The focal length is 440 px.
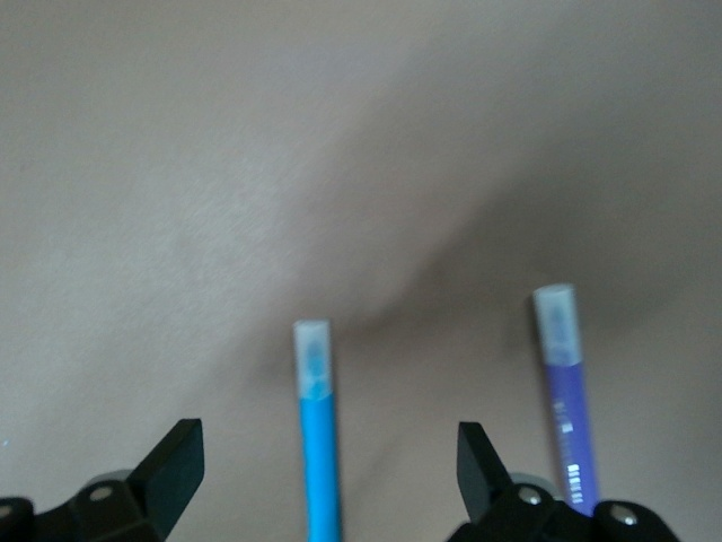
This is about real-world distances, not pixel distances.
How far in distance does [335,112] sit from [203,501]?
20.4 cm

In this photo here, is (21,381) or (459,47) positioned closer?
(459,47)

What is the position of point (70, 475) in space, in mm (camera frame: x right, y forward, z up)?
(-149, 220, -103)

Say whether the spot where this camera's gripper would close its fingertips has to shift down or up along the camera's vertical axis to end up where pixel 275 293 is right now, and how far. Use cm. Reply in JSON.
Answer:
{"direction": "up", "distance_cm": 5.0}

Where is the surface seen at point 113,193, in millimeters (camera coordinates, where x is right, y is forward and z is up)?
(-114, 198, 36)

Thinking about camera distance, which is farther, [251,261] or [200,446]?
[251,261]

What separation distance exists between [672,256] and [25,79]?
30.4 centimetres

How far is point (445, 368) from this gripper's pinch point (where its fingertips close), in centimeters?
7.1

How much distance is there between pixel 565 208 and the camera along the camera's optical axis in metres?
0.200

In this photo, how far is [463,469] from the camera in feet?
0.457

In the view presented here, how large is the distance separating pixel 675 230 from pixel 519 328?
0.279 feet

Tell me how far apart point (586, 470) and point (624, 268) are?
0.099 metres

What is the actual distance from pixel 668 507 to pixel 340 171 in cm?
24.0

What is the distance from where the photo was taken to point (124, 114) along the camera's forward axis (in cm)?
19.2

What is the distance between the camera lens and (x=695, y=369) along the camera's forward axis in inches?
8.40

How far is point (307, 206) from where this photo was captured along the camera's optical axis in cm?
19.9

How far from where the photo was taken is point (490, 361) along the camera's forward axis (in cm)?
21.2

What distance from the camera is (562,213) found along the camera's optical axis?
0.659 ft

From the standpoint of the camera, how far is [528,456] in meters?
0.220

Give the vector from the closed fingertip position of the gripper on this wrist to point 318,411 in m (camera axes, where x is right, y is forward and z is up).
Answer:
(-0.010, 0.041, -0.005)

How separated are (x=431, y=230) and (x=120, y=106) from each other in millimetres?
150

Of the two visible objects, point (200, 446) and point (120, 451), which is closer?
point (200, 446)

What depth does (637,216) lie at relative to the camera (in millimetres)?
201

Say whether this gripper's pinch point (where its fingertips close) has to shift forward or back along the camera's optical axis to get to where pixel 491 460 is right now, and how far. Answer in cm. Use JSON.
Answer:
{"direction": "back", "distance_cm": 4.2}

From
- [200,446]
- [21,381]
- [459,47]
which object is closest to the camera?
[200,446]

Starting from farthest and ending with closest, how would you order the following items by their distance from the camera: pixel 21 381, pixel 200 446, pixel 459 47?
pixel 21 381
pixel 459 47
pixel 200 446

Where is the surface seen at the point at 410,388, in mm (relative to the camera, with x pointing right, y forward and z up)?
(23, 214, -57)
